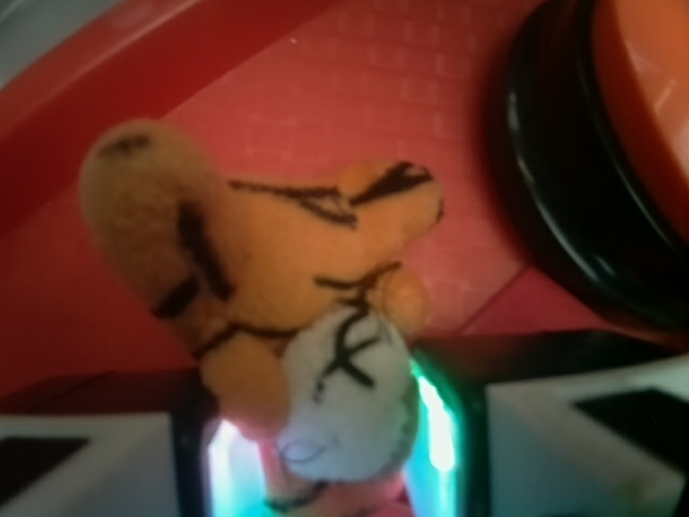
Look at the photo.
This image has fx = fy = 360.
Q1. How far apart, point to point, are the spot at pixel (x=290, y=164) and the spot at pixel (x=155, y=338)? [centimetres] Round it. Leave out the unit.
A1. 5

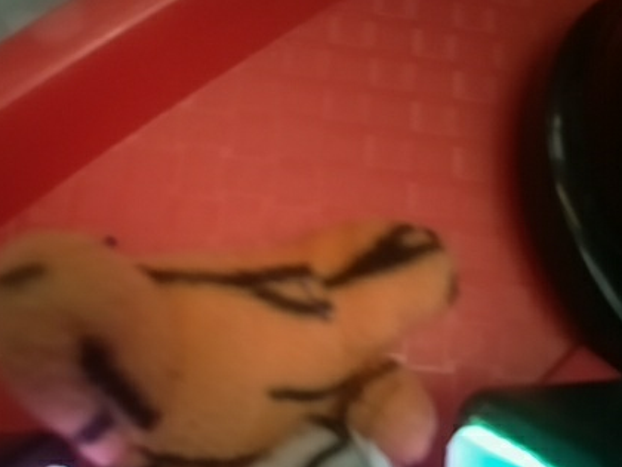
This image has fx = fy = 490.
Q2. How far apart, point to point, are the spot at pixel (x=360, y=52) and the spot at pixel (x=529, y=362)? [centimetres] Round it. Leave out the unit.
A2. 6

